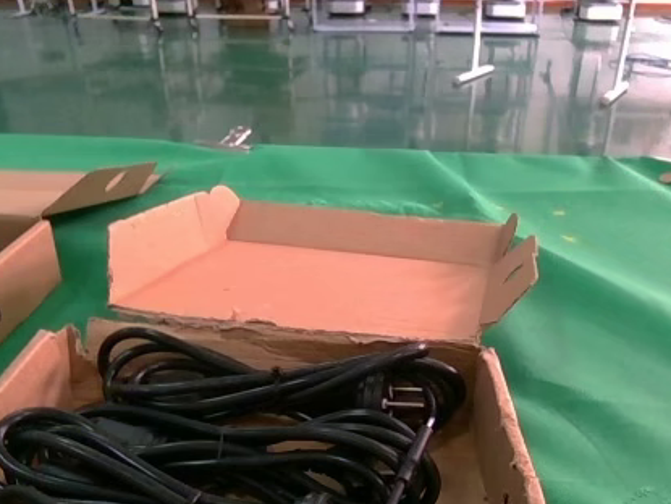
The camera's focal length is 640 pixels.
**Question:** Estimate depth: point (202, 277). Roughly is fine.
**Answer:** Somewhere near 46 cm.

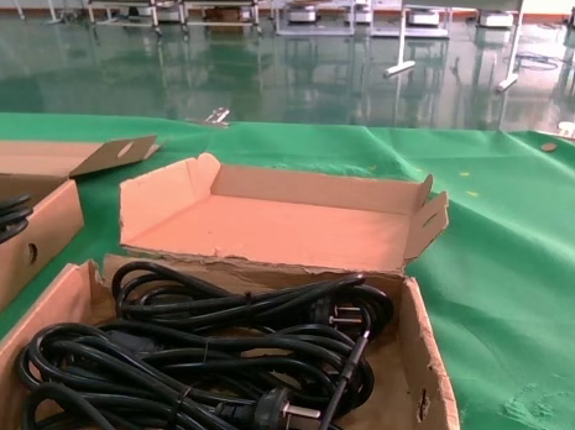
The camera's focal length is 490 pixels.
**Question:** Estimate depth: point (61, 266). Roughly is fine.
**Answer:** Somewhere near 43 cm.

